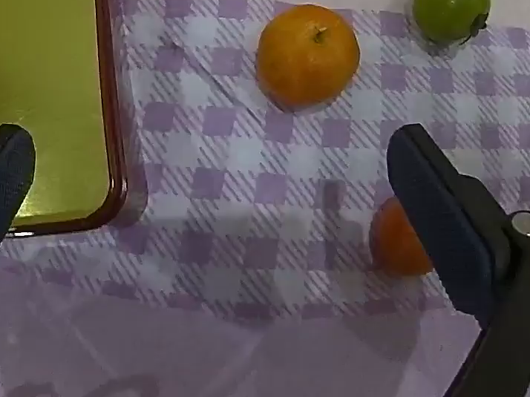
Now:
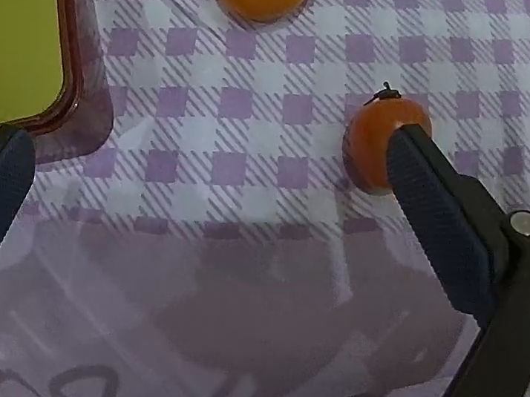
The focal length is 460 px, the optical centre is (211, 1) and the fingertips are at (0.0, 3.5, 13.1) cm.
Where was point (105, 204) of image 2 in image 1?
[137, 280]
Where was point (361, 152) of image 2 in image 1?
[387, 239]
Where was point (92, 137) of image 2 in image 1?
[125, 213]
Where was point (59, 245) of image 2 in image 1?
[90, 315]
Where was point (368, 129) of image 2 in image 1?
[396, 220]
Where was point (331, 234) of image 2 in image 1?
[352, 314]
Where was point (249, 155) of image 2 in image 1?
[281, 240]
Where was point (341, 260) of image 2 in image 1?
[361, 338]
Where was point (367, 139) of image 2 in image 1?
[394, 228]
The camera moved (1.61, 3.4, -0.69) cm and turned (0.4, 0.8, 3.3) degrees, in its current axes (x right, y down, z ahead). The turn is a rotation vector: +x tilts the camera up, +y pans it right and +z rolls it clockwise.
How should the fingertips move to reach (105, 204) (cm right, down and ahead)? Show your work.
In image 1: (137, 280)
Lens distortion: too large to triangulate
Depth by eye ≈ 15.9 cm
Right of the camera ≈ -4.0 cm
Down from the camera ≈ 7.7 cm
From the fingertips = (right, down, depth) - fingertips = (-4.0, 7.7, 15.9) - (0.0, 3.5, 13.1) = (-4.0, 4.2, 2.8) cm
Would closing now pinch that exact spot? no
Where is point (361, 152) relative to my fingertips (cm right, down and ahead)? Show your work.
In image 1: (387, 239)
Lens distortion: too large to triangulate
Depth by eye ≈ 14.9 cm
Right of the camera ≈ 5.3 cm
Down from the camera ≈ 5.3 cm
From the fingertips = (right, down, depth) - fingertips = (5.3, 5.3, 14.9) - (0.0, 3.5, 13.1) = (5.3, 1.8, 1.8) cm
Would closing now pinch that exact spot? no
